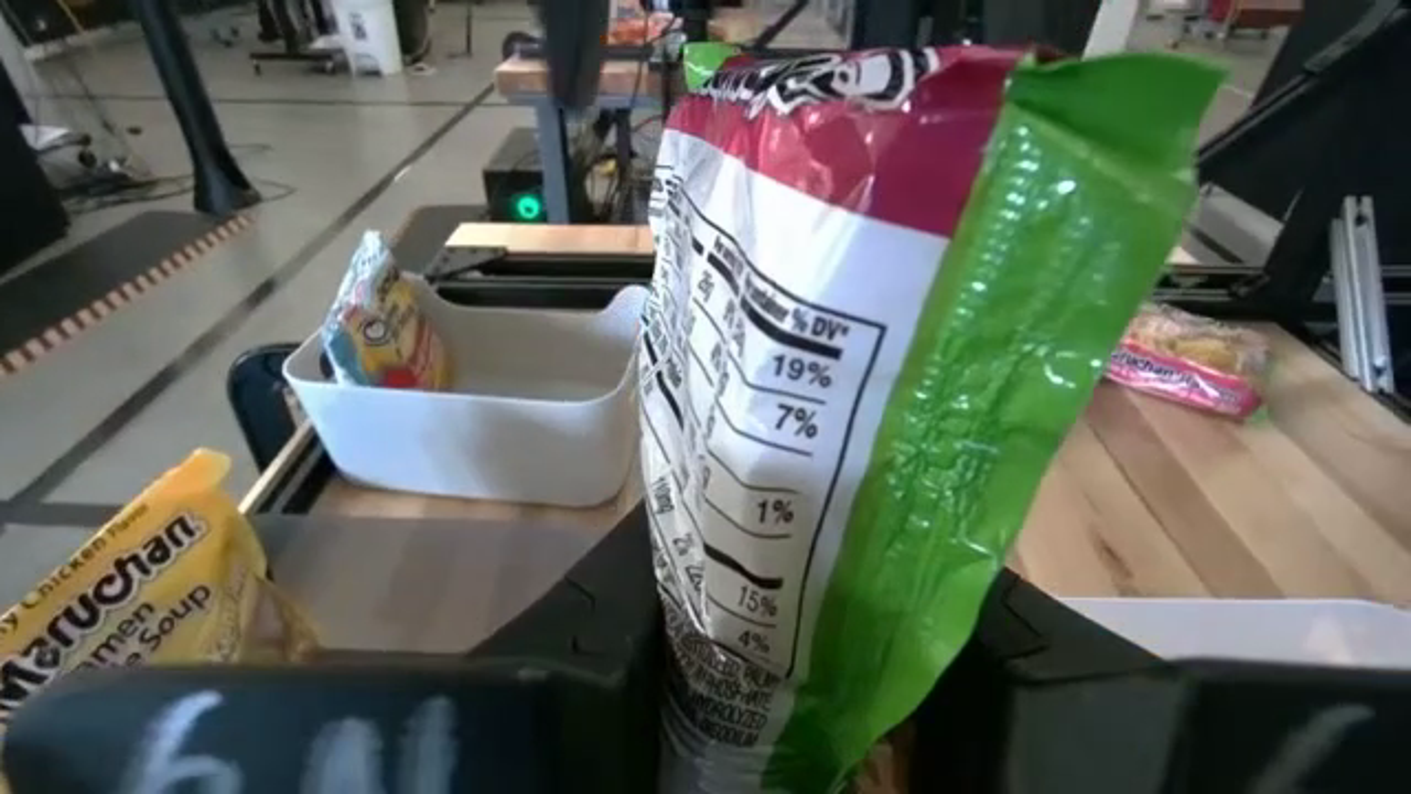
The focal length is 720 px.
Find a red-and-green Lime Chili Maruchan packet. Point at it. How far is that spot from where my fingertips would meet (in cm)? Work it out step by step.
Where the fingertips would meet: at (776, 528), depth ≈ 11.0 cm
Red-and-green Lime Chili Maruchan packet: at (885, 398), depth ≈ 5.9 cm
Ahead = object depth − fingertip depth = 5.9 − 11.0 = -5.1 cm
Right of the fingertips ≈ 0.4 cm
Down from the fingertips ≈ -1.9 cm
Straight-line distance = √(ahead² + right² + down²) = √((-5.1)² + 0.4² + (-1.9)²) = 5.5 cm
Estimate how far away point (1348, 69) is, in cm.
50.0
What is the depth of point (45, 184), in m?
2.679
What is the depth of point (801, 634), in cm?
6.8
